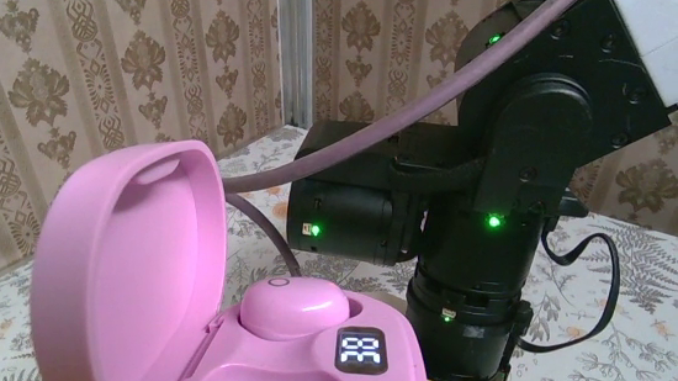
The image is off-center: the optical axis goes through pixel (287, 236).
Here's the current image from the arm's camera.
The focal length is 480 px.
From the gripper camera's point of view, where exactly is the lid? Please answer with x, y, z in mm using the axes x right, y forward, z up. -> (-26, 78, -6)
Tell me the coordinates of the seated earbud in the camera's frame of reference, where the axes are x right, y forward, z up, in mm. -> (-1, 87, -13)
camera frame is x right, y forward, z up. where is the display, in mm? -> (12, 79, -19)
